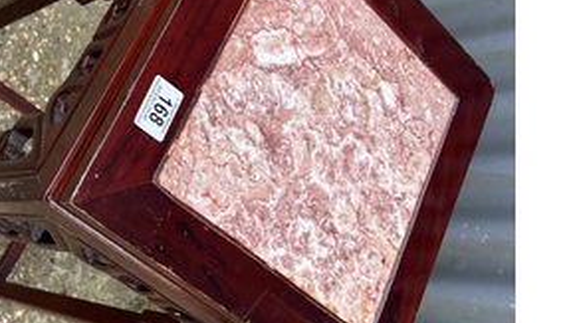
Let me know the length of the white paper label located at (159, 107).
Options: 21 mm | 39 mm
39 mm
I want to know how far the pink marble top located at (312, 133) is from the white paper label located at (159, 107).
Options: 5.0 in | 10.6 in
5.0 in
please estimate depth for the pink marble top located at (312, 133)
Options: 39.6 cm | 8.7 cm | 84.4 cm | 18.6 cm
84.4 cm
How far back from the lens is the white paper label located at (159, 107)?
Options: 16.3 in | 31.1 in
31.1 in
